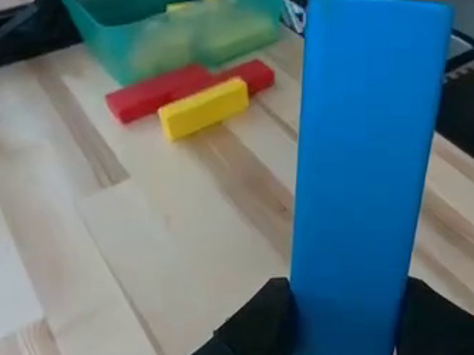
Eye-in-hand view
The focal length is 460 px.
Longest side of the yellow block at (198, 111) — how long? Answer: close to 0.076 meters
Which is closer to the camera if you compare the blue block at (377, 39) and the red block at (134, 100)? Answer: The blue block is the nearer one.
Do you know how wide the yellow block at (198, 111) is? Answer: Just about 0.027 meters.
